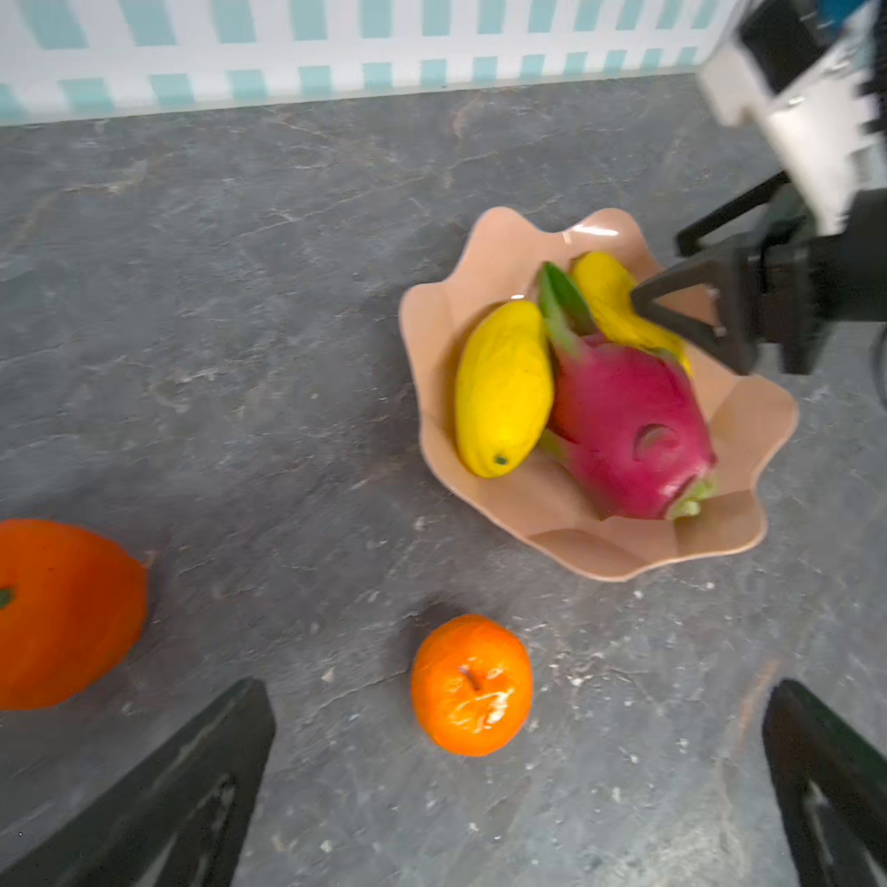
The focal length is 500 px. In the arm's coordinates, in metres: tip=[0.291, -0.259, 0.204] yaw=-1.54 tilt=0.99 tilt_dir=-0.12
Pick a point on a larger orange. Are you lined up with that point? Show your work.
Larger orange: at (473, 685)
Where the gripper would land, going straight down: (430, 721)
Error right in the image: about 0.018 m
Error up in the image: about 0.014 m
Image right, in the arm's axes = (cos(yaw), sin(yaw)) = (cos(-1.54), sin(-1.54)) = (0.031, -1.000)
Image up, in the arm's axes = (-sin(yaw), cos(yaw)) = (1.000, 0.031)
Move = error right * image right + error up * image up = 0.018 * (0.031, -1.000) + 0.014 * (1.000, 0.031) = (0.015, -0.018) m
Goal = tip + move = (0.291, -0.259) + (0.015, -0.018) = (0.306, -0.277) m
Length of the move = sqrt(0.015^2 + (-0.018)^2) = 0.023 m
Lined up (within 0.02 m)? 0.023 >= 0.02, so no
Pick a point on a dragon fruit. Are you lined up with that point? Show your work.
Dragon fruit: at (626, 435)
Where the gripper would land, going straight down: (430, 721)
Error right in the image: about 0.089 m
Error up in the image: about 0.122 m
Image right, in the arm's axes = (cos(yaw), sin(yaw)) = (cos(-1.54), sin(-1.54)) = (0.031, -1.000)
Image up, in the arm's axes = (-sin(yaw), cos(yaw)) = (1.000, 0.031)
Move = error right * image right + error up * image up = 0.089 * (0.031, -1.000) + 0.122 * (1.000, 0.031) = (0.125, -0.085) m
Goal = tip + move = (0.291, -0.259) + (0.125, -0.085) = (0.416, -0.344) m
Length of the move = sqrt(0.125^2 + (-0.085)^2) = 0.151 m
Lined up (within 0.02 m)? 0.151 >= 0.02, so no
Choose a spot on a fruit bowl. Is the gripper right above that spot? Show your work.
Fruit bowl: at (532, 503)
Where the gripper would land, going straight down: (430, 721)
Error right in the image: about 0.053 m
Error up in the image: about 0.106 m
Image right, in the arm's axes = (cos(yaw), sin(yaw)) = (cos(-1.54), sin(-1.54)) = (0.031, -1.000)
Image up, in the arm's axes = (-sin(yaw), cos(yaw)) = (1.000, 0.031)
Move = error right * image right + error up * image up = 0.053 * (0.031, -1.000) + 0.106 * (1.000, 0.031) = (0.108, -0.050) m
Goal = tip + move = (0.291, -0.259) + (0.108, -0.050) = (0.399, -0.309) m
Length of the move = sqrt(0.108^2 + (-0.050)^2) = 0.119 m
Lined up (within 0.02 m)? 0.119 >= 0.02, so no
